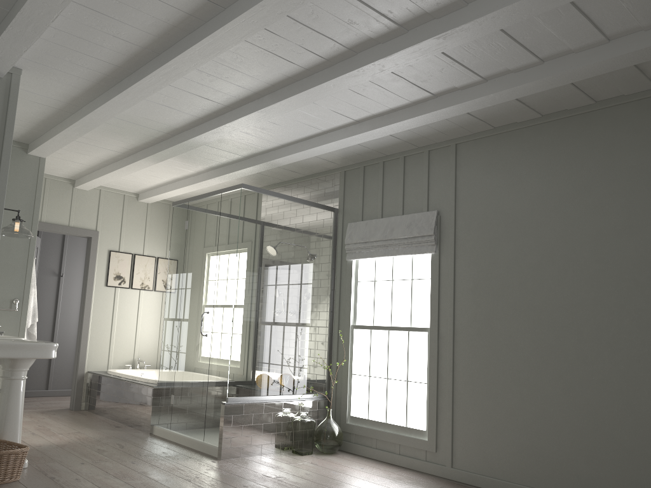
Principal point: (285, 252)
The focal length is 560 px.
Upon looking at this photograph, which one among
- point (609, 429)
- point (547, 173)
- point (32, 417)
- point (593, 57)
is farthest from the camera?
point (32, 417)

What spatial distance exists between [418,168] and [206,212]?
202 centimetres

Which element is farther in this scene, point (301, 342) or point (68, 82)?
point (301, 342)

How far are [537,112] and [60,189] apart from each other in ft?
17.4

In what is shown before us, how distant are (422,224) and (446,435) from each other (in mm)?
1750

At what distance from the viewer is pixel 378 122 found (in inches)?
173

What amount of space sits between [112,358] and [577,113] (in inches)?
227

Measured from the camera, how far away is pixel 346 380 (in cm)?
534

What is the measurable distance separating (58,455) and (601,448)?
156 inches

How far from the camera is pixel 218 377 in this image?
4.89 metres

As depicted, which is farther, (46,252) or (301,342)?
(46,252)

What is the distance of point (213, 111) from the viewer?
4.48 m

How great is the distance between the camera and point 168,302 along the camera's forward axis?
18.8ft

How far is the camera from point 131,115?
184 inches

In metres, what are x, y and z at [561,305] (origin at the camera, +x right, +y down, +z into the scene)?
(1.93, 0.37, 3.95)

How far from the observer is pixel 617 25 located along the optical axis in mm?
2995

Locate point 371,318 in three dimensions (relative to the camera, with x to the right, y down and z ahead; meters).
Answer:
(0.80, 0.62, 5.29)

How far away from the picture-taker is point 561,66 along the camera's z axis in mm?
3339

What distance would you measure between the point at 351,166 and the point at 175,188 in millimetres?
2255

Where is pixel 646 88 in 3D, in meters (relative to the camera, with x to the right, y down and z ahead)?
(2.36, -1.08, 3.68)

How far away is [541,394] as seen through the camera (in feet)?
13.0

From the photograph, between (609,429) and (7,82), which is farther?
(7,82)

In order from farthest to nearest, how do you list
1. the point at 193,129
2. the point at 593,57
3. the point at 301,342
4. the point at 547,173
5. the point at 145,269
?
the point at 145,269
the point at 301,342
the point at 193,129
the point at 547,173
the point at 593,57
